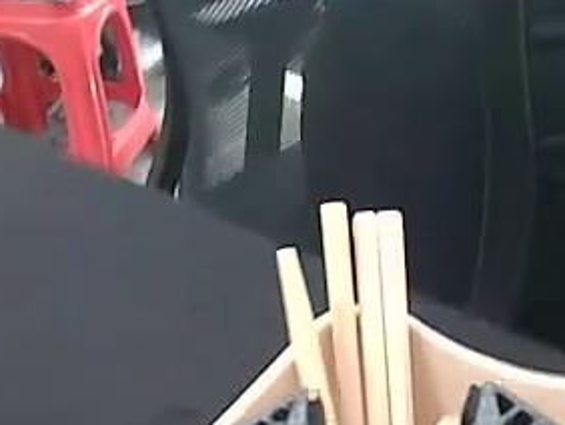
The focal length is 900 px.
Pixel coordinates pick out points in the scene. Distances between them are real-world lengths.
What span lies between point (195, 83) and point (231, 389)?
19.89 inches

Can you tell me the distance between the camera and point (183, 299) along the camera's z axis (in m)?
0.456

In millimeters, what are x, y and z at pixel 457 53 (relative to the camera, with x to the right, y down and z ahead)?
(116, -107, 601)

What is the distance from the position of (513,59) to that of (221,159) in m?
0.394

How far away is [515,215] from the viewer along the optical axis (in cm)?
64.7

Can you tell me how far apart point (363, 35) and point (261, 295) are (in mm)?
266

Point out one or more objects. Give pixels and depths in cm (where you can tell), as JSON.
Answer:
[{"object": "office chair", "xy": [427, 7], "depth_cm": 59.5}, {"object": "red stool", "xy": [45, 29], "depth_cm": 160.2}, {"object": "upright chopsticks", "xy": [371, 369]}]

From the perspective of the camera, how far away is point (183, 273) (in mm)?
472

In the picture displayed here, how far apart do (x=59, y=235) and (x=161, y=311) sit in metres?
0.087

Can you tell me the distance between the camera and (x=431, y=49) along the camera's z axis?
2.010 ft

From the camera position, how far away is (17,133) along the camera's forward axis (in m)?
0.590

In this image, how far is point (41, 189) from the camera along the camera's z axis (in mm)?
539

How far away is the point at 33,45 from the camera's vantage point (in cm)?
163.1

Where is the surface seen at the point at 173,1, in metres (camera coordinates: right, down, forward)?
(-0.092, -0.182, 0.823)

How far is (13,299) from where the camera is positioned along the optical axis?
18.27 inches
